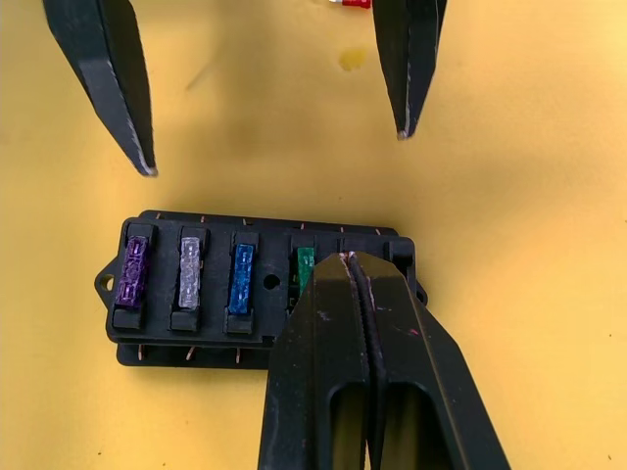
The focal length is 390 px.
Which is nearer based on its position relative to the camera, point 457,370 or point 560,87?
point 457,370

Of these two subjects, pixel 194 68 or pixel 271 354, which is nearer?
pixel 271 354

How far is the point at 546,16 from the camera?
0.513 ft

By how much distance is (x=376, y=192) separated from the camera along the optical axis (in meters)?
0.136

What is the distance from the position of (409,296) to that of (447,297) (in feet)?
0.196

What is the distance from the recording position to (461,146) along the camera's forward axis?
0.460 feet

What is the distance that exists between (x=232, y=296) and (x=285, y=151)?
0.202 ft

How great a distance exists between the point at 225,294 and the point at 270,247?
18 mm

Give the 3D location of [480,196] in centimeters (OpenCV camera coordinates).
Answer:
(6.0, -1.3, 13.5)

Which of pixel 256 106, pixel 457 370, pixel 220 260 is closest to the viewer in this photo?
pixel 457 370

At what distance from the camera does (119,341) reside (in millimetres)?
102

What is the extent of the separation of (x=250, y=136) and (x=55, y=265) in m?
0.080

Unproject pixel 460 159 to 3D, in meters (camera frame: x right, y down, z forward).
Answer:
(0.054, -0.027, 0.139)

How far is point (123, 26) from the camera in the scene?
0.107 meters

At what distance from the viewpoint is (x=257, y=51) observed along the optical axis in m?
0.156

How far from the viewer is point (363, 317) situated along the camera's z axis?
6.9cm

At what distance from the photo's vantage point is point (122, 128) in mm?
101

